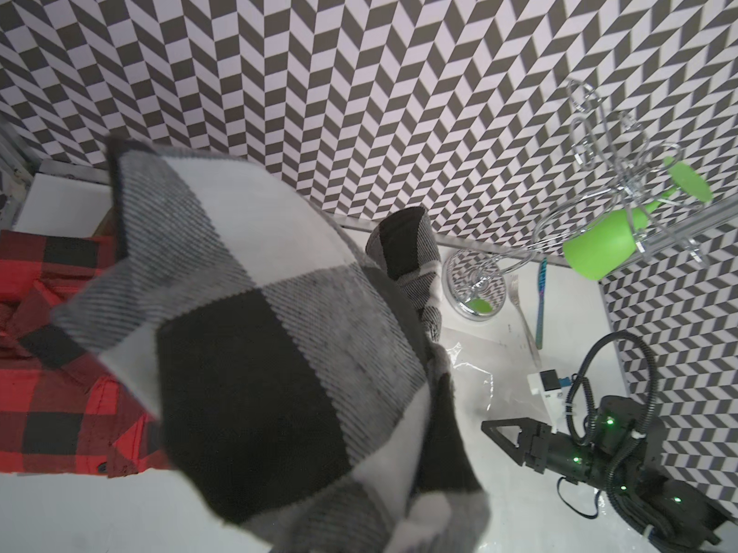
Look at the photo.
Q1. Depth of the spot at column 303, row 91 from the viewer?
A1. It's about 15.6 in away.

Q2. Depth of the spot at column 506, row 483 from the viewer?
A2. It's about 21.6 in away.

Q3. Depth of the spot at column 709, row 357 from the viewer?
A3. It's about 24.9 in away.

